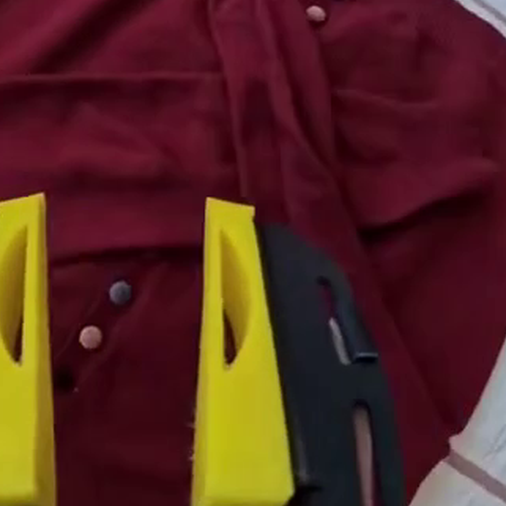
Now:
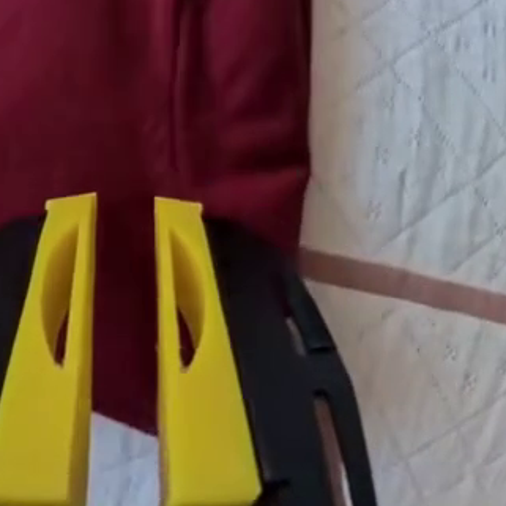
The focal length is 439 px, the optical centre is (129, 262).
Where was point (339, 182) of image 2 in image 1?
[485, 421]
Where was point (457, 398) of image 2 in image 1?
out of view
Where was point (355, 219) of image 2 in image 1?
[482, 441]
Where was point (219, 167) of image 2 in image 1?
[447, 398]
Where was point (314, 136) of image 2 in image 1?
[485, 394]
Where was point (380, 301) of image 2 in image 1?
[475, 481]
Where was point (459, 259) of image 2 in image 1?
out of view
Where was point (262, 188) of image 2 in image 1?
[460, 416]
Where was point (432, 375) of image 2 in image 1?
out of view
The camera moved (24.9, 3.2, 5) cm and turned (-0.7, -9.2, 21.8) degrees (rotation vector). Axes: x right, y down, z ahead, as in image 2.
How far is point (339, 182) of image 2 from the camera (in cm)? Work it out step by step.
Match in image 1: (485, 421)
Lens distortion: too large to triangulate
Depth by eye ~ 15.8 cm
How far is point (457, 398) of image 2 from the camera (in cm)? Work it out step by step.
Match in image 1: out of view, so can't triangulate
Depth by eye ~ 14.2 cm
